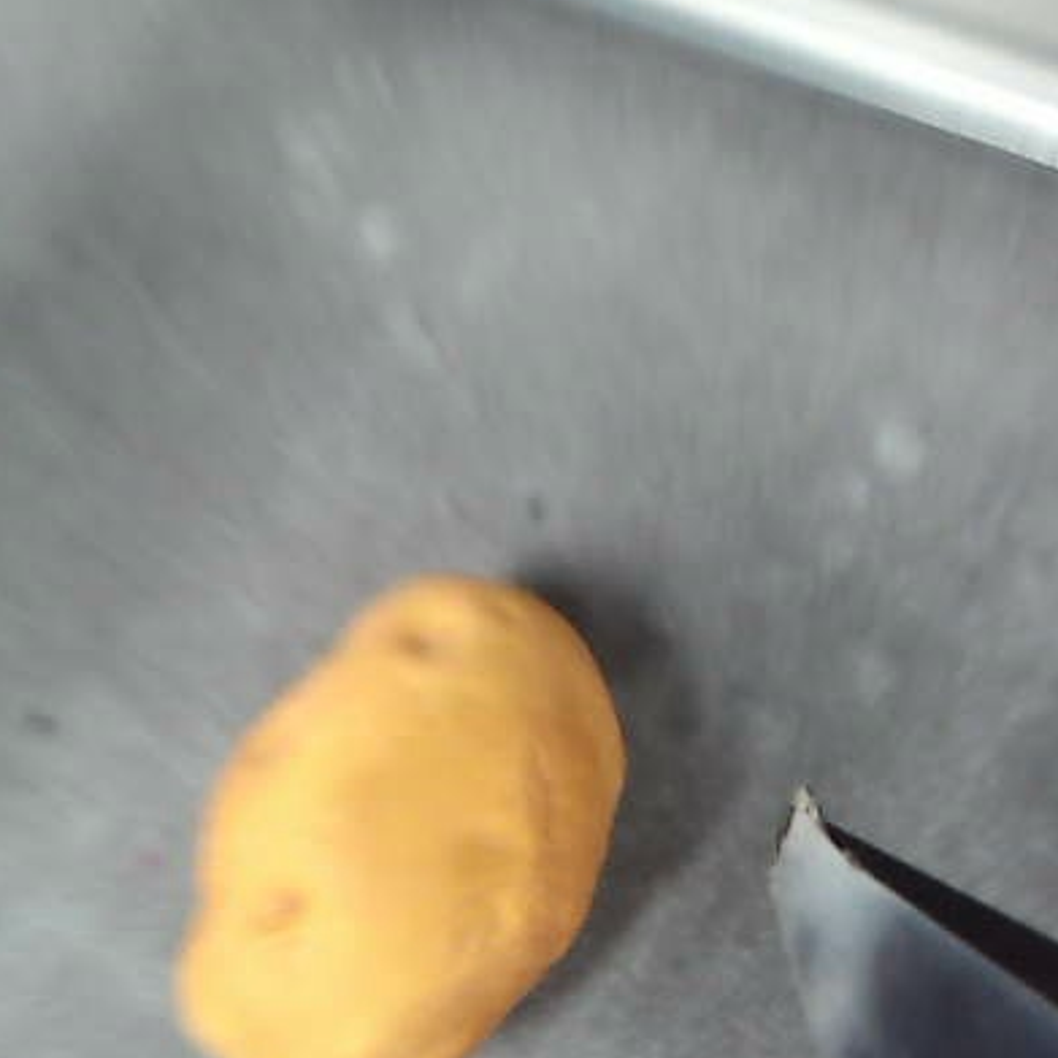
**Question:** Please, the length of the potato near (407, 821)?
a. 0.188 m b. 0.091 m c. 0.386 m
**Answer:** b

